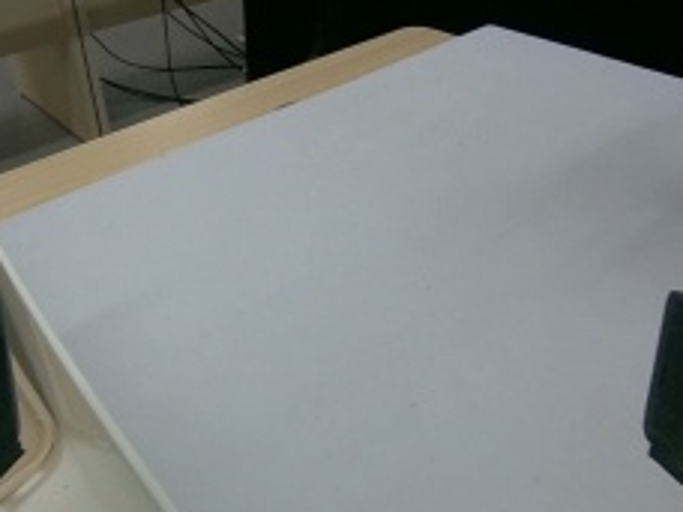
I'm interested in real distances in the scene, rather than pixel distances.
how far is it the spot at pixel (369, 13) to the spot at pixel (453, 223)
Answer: about 1.234 meters
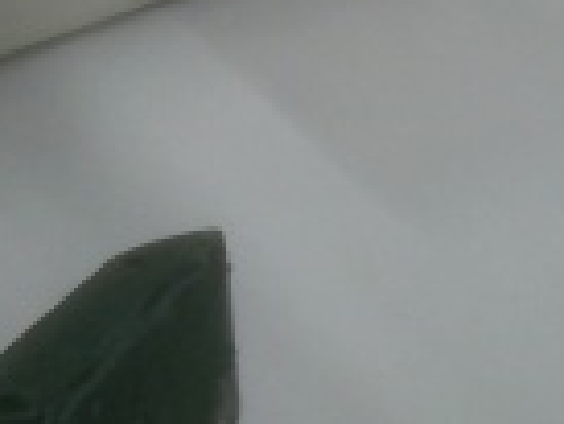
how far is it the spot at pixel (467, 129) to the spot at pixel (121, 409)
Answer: about 0.249 meters
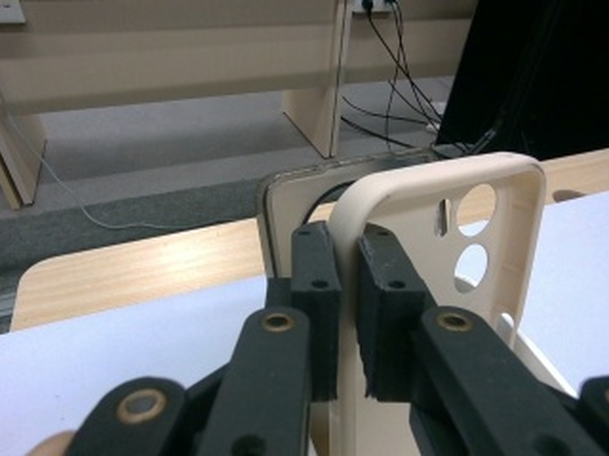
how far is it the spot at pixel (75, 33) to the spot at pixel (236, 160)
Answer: about 0.757 meters
